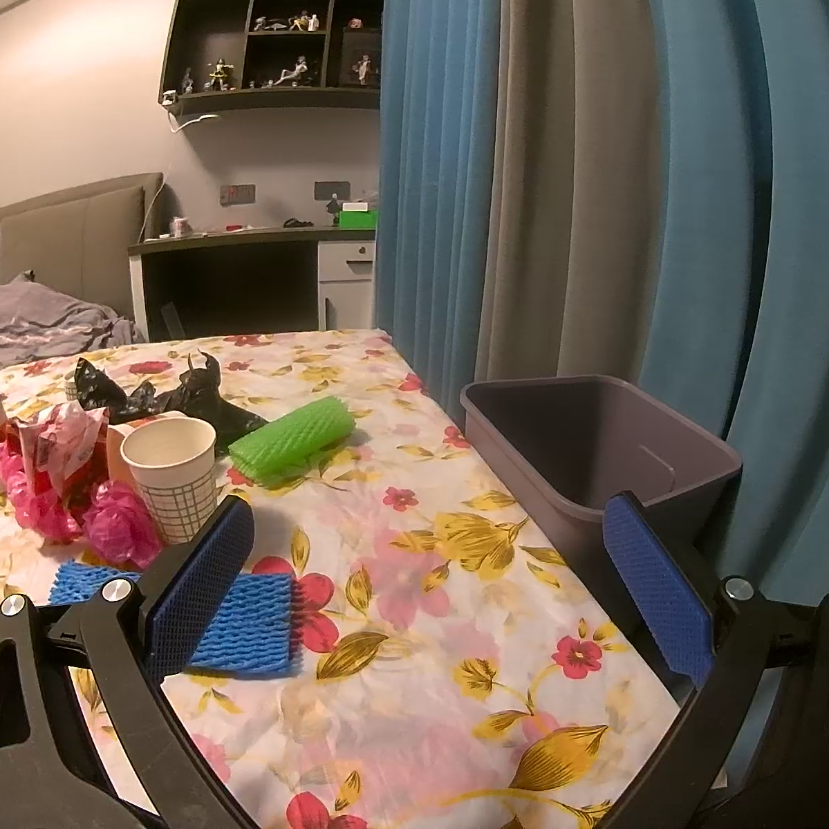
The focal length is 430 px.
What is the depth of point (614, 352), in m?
0.512
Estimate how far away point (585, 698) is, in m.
0.168
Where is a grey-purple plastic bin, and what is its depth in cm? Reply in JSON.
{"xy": [567, 443], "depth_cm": 51.6}
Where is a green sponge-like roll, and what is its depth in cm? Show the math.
Location: (294, 437)
Edges: (280, 418), (306, 463)
Apparent size = sqrt((306 - 280)**2 + (463 - 418)**2) = 52 px
Physical size ~ 4.7 cm
Distance from the camera = focal length * physical size / apparent size = 430 * 4.7 / 52 = 38.9 cm
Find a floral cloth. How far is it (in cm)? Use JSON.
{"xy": [463, 686], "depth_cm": 18.1}
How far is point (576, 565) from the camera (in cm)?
27.4
